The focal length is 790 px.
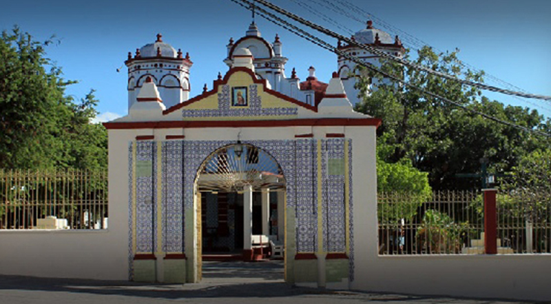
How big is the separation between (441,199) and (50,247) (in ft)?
25.2

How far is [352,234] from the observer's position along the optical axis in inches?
601

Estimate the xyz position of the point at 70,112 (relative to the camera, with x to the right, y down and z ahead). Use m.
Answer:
(-6.02, -1.16, 23.31)

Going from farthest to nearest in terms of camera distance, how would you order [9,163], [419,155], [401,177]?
[419,155] > [401,177] > [9,163]

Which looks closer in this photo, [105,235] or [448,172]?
[105,235]

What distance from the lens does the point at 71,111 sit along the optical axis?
25.5 meters

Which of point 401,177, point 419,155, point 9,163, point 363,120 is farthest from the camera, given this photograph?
point 419,155

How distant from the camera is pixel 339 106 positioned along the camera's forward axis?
15500 mm

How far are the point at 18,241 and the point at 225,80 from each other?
521 cm

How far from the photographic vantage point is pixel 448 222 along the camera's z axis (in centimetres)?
1598

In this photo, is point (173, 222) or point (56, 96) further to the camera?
point (56, 96)

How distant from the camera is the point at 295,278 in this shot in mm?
15266

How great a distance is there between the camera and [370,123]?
15.3 meters

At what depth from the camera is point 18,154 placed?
18.7m

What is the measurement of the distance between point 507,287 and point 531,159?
258 inches

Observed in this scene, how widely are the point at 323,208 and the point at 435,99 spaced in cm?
1476

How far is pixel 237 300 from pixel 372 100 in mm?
15472

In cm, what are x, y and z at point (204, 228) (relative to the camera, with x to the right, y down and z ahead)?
(-265, 283, 2952)

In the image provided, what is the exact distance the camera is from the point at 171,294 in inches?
553

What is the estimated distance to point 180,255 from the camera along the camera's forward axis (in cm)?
1547

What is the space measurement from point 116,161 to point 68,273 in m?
2.40

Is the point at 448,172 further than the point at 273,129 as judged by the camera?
Yes

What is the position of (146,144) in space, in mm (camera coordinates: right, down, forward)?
(-2542, -156, 15625)
